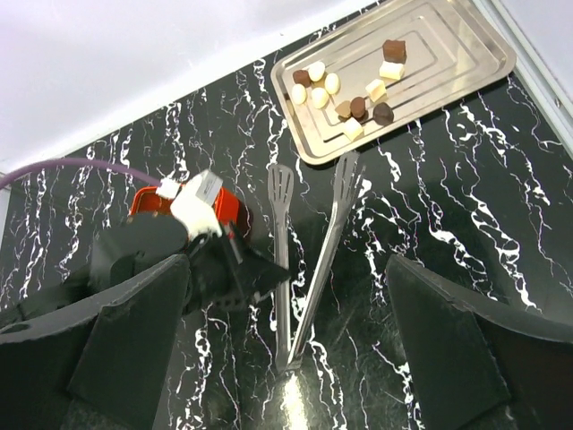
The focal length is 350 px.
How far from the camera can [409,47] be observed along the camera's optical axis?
58.6 centimetres

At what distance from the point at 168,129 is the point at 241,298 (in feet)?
1.656

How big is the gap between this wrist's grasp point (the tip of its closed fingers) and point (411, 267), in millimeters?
51

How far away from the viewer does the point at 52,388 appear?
0.218 feet

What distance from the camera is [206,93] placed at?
738 mm

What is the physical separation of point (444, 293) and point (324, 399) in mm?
411

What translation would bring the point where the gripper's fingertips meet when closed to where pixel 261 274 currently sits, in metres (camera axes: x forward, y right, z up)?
(0.254, -0.031, -0.044)

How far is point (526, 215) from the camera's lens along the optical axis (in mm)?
436

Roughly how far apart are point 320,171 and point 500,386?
20.08 inches

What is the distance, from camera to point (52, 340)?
6.7cm

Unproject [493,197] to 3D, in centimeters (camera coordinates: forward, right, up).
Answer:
(45.7, 26.8, 2.8)

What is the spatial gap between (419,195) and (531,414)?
0.457 metres

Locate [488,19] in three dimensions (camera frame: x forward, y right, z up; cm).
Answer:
(55.3, 31.6, 31.8)

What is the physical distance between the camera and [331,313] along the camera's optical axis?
1.591 feet

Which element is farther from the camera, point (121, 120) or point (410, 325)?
point (121, 120)

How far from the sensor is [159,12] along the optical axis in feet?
2.051

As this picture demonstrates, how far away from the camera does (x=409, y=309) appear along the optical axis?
124 millimetres

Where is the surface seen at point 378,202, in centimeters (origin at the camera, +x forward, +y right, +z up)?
(51.4, 12.9, 2.3)

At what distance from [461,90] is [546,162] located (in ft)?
0.527

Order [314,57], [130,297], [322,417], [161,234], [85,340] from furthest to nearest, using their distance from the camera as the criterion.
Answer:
[314,57] → [322,417] → [161,234] → [130,297] → [85,340]

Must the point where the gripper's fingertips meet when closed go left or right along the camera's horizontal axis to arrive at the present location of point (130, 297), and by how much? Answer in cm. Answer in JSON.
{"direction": "left", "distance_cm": 4.3}

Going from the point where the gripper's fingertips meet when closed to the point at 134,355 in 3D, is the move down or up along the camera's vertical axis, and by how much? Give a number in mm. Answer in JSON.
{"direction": "down", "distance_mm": 20}

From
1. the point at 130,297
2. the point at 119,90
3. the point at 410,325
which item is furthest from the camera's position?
the point at 119,90

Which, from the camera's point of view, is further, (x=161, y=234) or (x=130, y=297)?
(x=161, y=234)

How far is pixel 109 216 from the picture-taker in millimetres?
719

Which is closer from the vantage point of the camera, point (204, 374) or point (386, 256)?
point (386, 256)

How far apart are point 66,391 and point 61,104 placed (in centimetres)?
87.0
